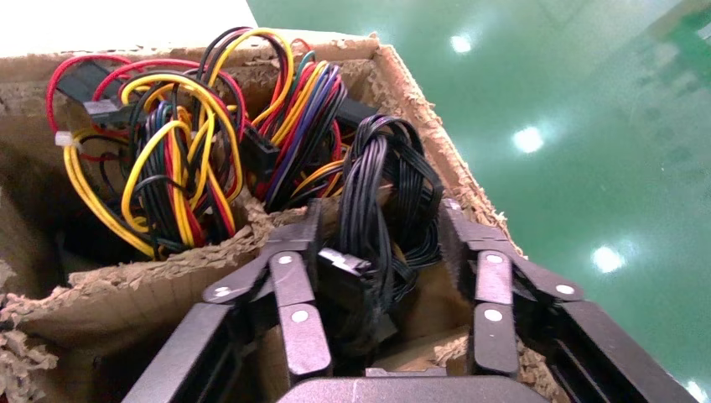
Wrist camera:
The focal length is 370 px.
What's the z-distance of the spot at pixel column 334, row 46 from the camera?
18.2 cm
